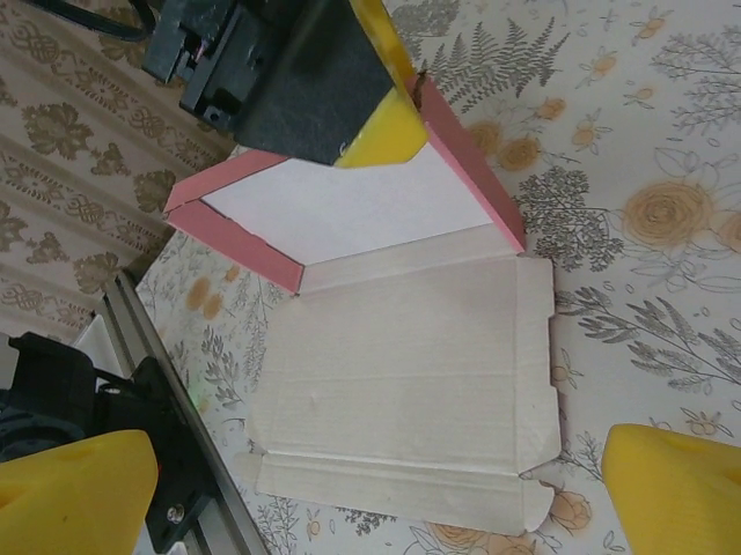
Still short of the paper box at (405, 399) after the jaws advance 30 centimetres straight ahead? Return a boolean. False
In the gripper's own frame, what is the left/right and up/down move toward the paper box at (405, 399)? It's 2.0 centimetres right and 12.0 centimetres down in the gripper's frame.
